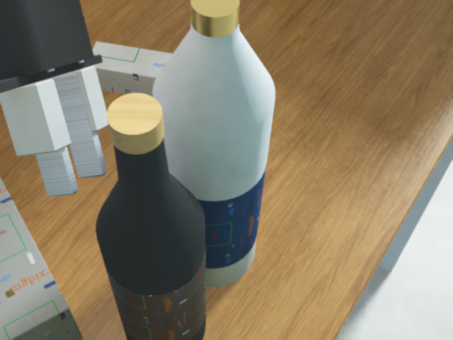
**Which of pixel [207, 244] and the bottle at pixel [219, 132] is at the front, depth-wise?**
the bottle at pixel [219, 132]

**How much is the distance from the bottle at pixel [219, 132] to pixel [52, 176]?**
approximately 112 millimetres

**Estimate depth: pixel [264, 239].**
approximately 627 millimetres

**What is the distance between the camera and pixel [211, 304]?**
approximately 582 millimetres

